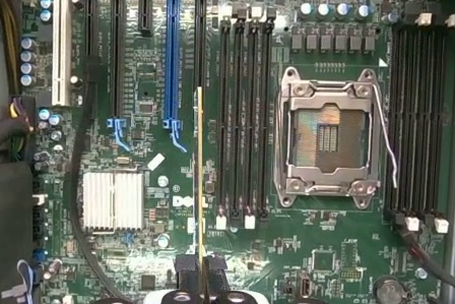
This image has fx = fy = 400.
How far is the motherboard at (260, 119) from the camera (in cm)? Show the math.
Real size ≈ 30.3 cm
Edge pixels: (38, 115), (451, 123)
Size in pixels = √((451 − 38)² + (123 − 115)²) = 413 px
Depth = focal length × real size / size in pixels = 400 × 30.3 / 413 = 29.3 cm
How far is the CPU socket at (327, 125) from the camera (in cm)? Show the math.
Real size ≈ 8.3 cm
Edge pixels: (326, 195), (329, 81)
Size in pixels = √((329 − 326)² + (195 − 81)²) = 114 px
Depth = focal length × real size / size in pixels = 400 × 8.3 / 114 = 29.1 cm
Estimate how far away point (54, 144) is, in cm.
30.5
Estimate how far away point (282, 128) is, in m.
0.294
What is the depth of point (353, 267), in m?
0.299
